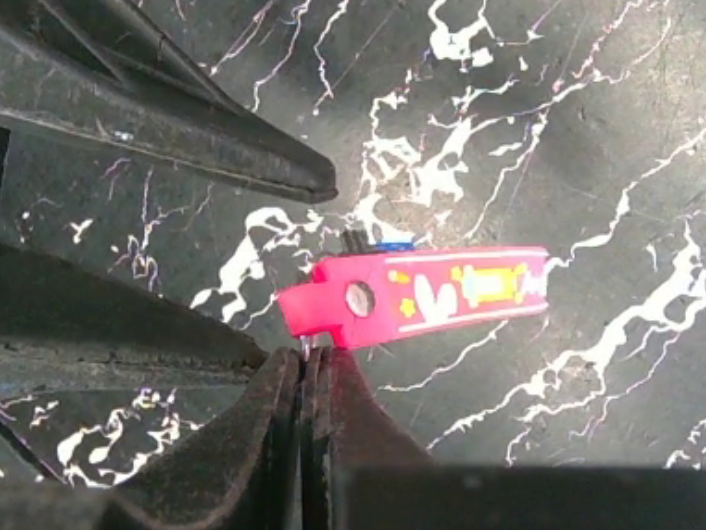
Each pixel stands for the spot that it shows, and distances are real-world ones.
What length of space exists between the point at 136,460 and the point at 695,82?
31.7 cm

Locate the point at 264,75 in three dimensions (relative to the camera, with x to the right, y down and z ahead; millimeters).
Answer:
(-37, -78, 302)

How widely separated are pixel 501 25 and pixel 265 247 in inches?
5.33

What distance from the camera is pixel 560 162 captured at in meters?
0.280

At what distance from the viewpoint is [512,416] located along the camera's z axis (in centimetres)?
31.7

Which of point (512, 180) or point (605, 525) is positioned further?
point (512, 180)

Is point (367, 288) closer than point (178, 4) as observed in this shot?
Yes

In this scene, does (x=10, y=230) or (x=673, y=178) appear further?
(x=10, y=230)

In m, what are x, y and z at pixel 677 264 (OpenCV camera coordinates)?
(0.124, 0.000, 0.279)

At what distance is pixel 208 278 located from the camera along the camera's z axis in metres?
0.338

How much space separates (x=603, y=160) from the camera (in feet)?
0.905

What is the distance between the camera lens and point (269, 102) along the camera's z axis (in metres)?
0.305

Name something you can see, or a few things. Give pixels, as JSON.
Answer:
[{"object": "keyring", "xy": [423, 290]}]

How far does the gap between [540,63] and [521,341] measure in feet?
0.368

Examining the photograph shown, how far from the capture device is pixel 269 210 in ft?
1.049

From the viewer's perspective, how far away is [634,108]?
0.877 ft

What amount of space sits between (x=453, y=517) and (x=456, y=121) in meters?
0.265

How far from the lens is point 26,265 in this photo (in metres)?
0.151
